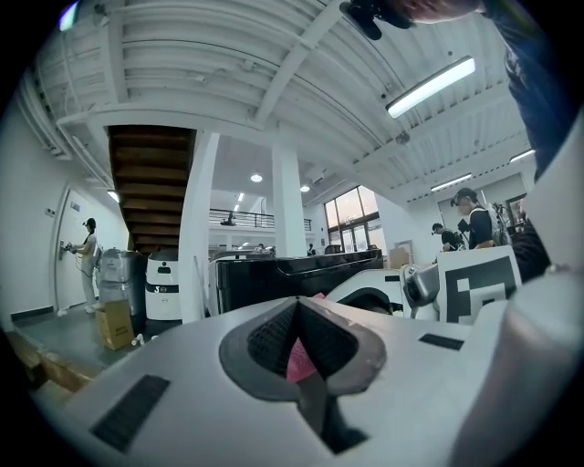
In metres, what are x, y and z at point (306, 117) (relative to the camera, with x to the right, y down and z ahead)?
(0.152, -1.467, 1.517)

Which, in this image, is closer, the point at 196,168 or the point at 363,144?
the point at 196,168

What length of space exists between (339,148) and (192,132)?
2225 mm

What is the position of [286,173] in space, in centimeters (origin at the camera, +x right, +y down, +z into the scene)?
(-9.0, -58.9, 141.6)

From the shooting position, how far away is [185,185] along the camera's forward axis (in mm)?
1801

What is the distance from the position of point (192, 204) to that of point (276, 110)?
4.837ft

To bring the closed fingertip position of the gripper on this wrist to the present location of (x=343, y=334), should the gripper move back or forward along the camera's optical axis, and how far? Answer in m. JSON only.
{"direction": "back", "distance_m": 0.042}

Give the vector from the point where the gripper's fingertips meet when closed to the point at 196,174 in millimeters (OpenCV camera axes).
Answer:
(-972, -587, 1031)

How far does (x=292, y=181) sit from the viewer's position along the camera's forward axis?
4.716ft

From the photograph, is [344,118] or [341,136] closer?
[344,118]

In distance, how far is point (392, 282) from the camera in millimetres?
126

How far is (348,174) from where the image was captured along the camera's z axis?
8.093ft

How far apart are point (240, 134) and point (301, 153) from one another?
2.903 ft

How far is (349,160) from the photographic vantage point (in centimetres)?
236.9

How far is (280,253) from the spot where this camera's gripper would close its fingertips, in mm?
1243

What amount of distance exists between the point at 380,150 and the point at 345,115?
3.258 ft

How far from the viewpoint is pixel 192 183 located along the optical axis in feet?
3.641

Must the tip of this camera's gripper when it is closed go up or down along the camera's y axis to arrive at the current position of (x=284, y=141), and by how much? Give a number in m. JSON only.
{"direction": "up", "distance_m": 1.121}

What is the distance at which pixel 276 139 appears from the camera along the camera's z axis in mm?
1564

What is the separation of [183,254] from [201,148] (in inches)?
44.17

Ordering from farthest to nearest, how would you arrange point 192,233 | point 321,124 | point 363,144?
1. point 363,144
2. point 321,124
3. point 192,233

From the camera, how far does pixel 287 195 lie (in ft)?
4.452

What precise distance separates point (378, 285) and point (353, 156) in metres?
2.769

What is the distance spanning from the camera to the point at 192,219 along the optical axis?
3.497ft

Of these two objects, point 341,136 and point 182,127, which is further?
point 341,136

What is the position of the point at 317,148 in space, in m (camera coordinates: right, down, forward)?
(0.339, -1.214, 1.891)

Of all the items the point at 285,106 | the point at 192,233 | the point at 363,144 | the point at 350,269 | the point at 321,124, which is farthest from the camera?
the point at 363,144
